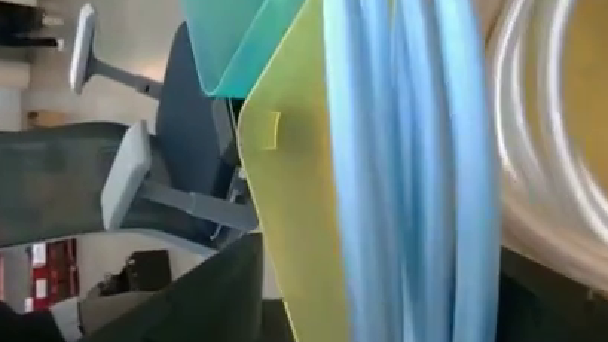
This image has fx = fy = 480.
> What distance is the blue coil from the robot's fingertips in m? Roughly is fine.
0.03 m
> Along the gripper's pointing direction, how far is the fingertip plane from the white coil in m? Roughly is fine.
0.06 m
